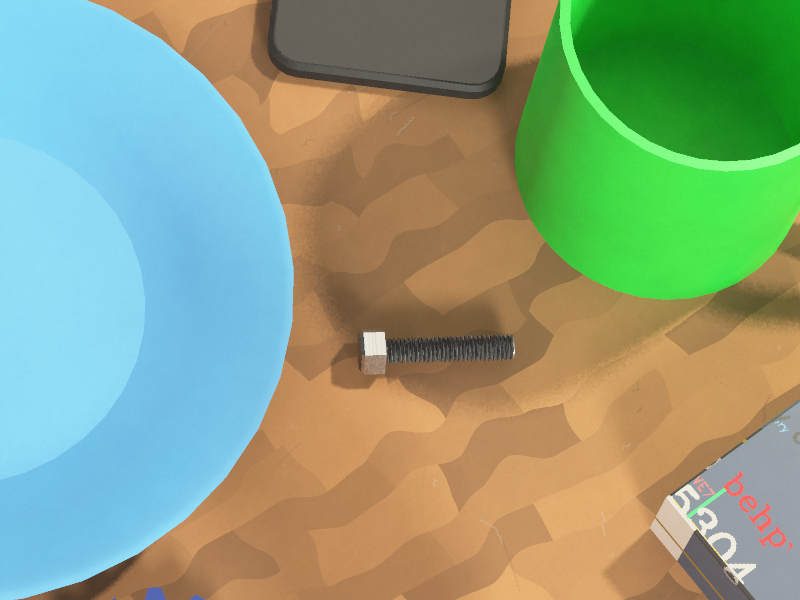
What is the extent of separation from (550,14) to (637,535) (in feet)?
0.561

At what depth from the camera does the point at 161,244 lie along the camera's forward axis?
3.358 feet

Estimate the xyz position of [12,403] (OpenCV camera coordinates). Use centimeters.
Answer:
(-11.2, 3.0, 100.3)

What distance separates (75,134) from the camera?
1034 millimetres

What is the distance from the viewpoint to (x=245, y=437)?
98.5 cm

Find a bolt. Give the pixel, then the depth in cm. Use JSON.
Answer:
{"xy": [428, 349], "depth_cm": 101.7}

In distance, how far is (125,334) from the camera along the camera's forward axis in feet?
3.329

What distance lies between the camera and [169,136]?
3.371 ft

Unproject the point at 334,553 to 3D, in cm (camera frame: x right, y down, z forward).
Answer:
(-1.9, 7.3, 100.0)

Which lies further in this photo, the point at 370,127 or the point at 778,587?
the point at 370,127

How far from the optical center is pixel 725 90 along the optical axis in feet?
3.498

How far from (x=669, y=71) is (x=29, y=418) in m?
0.227

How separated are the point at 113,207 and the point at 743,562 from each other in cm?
21.5

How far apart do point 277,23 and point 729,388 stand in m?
0.176

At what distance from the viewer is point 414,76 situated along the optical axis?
1.052 m

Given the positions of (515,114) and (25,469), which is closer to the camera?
(25,469)

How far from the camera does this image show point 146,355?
1012 mm
